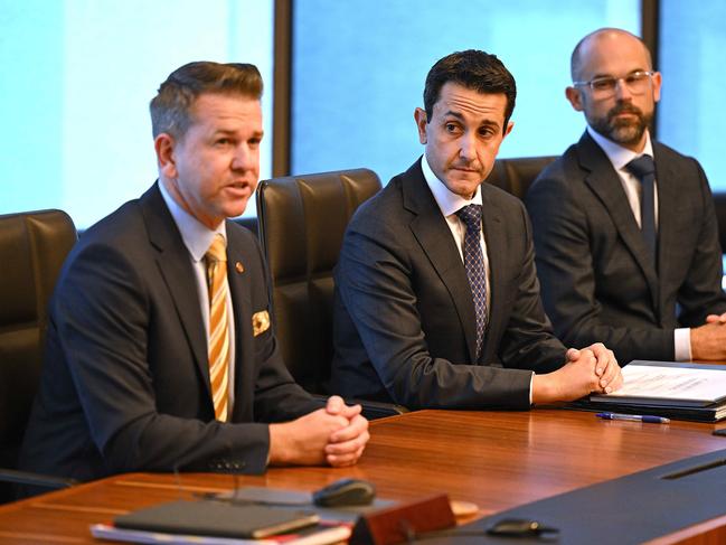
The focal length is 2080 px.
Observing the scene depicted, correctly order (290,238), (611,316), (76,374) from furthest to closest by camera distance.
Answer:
(611,316) > (290,238) > (76,374)

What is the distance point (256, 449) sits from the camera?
3773mm

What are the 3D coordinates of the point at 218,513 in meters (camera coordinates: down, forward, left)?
(0.36, 3.11, 0.22)

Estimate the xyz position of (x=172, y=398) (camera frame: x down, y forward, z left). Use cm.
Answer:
(24, 398, 36)

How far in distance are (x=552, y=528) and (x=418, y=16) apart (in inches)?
231

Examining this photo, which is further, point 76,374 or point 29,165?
point 29,165

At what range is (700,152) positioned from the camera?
34.3 ft

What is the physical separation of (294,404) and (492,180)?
8.44 feet

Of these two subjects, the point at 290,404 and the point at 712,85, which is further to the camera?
the point at 712,85

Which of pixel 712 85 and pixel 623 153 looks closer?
pixel 623 153

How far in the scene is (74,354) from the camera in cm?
381

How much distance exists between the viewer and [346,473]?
3.75m

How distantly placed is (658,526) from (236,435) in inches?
33.1

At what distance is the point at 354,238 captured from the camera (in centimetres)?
522

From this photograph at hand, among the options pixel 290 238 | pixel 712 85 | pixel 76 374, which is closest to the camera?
pixel 76 374

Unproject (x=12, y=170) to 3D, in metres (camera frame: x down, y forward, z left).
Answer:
(-0.32, 6.56, 1.11)

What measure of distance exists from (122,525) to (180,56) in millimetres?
4581

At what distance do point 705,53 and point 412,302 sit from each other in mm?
5548

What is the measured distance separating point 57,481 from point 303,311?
70.6 inches

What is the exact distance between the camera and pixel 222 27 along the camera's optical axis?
25.6 ft

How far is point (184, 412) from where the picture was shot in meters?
4.01

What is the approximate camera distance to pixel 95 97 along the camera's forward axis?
696cm

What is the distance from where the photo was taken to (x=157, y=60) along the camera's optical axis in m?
7.31
